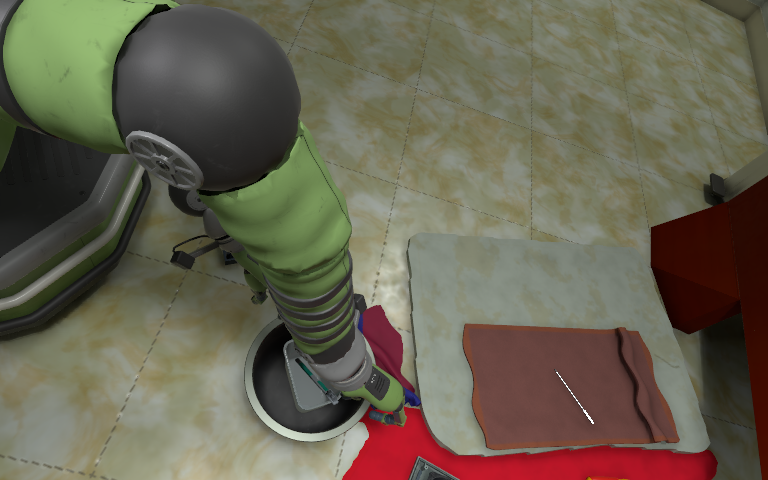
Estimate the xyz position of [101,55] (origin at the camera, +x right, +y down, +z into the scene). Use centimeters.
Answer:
(-14.2, -9.3, 24.2)

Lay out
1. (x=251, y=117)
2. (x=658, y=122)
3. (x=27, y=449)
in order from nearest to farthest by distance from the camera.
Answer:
(x=251, y=117), (x=27, y=449), (x=658, y=122)

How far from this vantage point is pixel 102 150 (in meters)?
0.282

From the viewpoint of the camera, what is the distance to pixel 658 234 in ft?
4.746

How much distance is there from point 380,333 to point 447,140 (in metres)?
0.655

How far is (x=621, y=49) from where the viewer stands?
1996 millimetres

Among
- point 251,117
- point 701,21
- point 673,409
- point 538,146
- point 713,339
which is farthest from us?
point 701,21

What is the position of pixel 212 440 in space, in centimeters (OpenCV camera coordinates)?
(-30.9, 36.1, 86.6)

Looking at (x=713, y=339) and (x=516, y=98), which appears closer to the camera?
(x=713, y=339)

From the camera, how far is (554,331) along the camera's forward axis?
1168mm

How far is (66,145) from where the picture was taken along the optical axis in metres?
0.791

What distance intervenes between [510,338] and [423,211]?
38.8 centimetres

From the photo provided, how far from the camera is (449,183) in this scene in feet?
4.410

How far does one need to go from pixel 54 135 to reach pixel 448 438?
87.7 centimetres

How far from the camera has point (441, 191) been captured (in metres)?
1.321

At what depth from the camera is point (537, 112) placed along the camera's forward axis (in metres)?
1.621

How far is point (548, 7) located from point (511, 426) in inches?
68.32

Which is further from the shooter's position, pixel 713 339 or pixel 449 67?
pixel 449 67

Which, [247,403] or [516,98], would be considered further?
[516,98]

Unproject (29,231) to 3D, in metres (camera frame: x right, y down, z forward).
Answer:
(-0.520, -0.012, 0.705)

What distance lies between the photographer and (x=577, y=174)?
1.516m

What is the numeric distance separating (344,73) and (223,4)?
0.424m

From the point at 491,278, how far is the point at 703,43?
1891 millimetres
